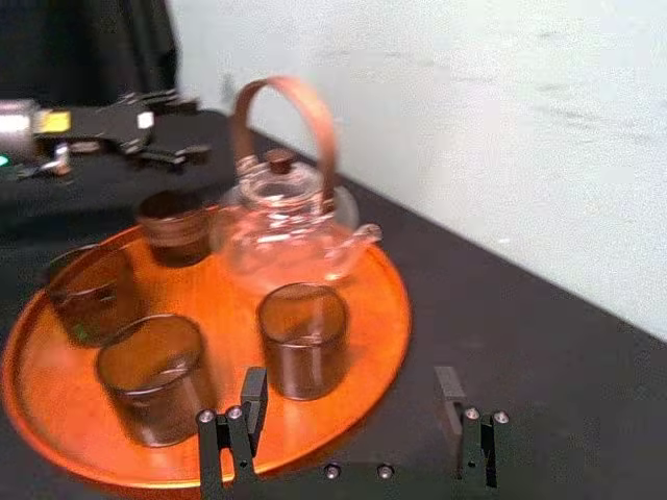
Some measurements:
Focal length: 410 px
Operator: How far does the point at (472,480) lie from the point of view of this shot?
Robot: In this image, the depth of the point at (472,480) is roughly 13.6cm.
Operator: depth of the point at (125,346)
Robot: The point at (125,346) sits 27.5cm from the camera.
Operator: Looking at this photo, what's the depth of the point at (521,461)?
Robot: The distance between the lens and the point at (521,461) is 26.4cm.
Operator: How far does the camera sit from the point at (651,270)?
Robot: From the lens, the point at (651,270) is about 35.4cm away.
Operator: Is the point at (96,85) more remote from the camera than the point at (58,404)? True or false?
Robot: True.
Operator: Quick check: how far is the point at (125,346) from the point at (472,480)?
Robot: The distance separating the point at (125,346) and the point at (472,480) is roughly 23.4cm.
